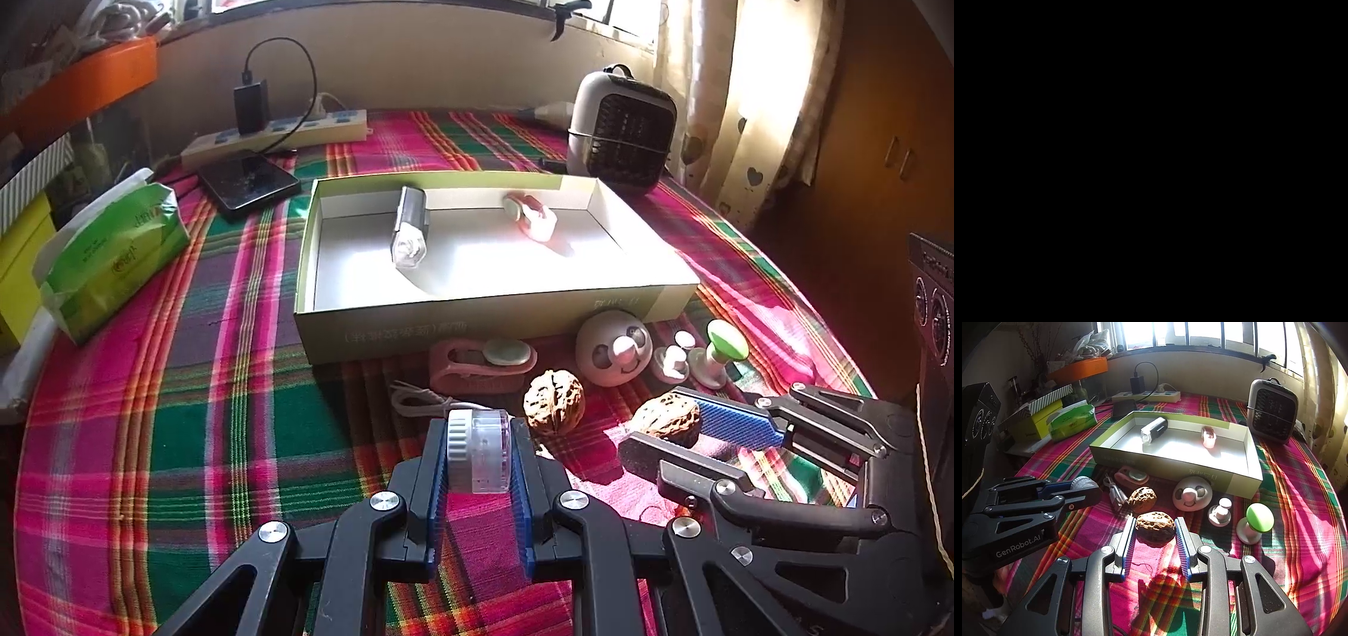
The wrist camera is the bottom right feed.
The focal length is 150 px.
Tell me how far into the scene the small heater at pixel (x=1272, y=411) sits, measured from the camera. Report lengths in m. Just the number.
=> 0.207
Tell me how far into the scene the round face toy at pixel (x=1192, y=496) sits, measured from the camera. Report lengths in m. Just the number.
=> 0.150
Tell me how far into the scene the small flashlight at pixel (x=1154, y=430) sits, measured from the camera. Report lengths in m. Just the number.
=> 0.252
Tell me how far into the scene the green-capped knob at pixel (x=1255, y=521) sits, measured from the camera. Report lengths in m. Just the number.
=> 0.111
Tell me how far into the scene the pink clip at pixel (x=1208, y=437) sits, measured from the camera. Report lengths in m. Just the number.
=> 0.234
